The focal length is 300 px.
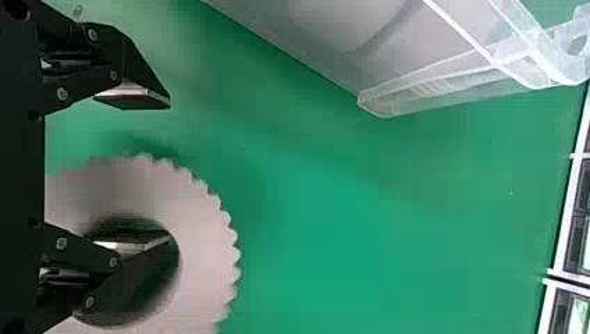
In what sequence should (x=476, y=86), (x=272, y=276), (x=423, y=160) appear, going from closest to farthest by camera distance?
1. (x=476, y=86)
2. (x=272, y=276)
3. (x=423, y=160)

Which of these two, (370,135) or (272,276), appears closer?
(272,276)

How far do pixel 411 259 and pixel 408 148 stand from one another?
10.6 cm

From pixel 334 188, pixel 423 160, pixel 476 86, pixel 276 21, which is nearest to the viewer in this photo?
pixel 476 86

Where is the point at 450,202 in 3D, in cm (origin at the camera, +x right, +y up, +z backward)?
(15.8, -3.4, -30.8)

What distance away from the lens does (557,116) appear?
1.309ft

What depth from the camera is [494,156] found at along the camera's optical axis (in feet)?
1.12

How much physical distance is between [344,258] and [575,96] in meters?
0.43

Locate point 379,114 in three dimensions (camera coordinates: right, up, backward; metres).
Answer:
(0.070, 0.047, -0.256)

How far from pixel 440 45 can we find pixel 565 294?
38.4 centimetres

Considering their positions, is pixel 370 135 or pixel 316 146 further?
pixel 370 135

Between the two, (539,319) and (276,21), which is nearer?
(276,21)

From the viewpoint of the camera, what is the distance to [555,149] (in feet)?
1.30

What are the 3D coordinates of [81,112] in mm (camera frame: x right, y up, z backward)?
(-128, 35, -178)

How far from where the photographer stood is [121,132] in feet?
0.61

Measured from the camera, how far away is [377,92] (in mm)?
226

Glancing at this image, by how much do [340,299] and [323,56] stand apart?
0.633ft

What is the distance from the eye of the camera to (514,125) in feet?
1.18

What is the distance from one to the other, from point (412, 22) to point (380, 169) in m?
0.14

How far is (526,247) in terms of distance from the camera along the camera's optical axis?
364mm

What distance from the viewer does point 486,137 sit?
33.6 centimetres

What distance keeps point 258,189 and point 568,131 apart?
0.45 meters

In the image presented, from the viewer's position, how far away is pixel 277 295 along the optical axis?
8.88 inches
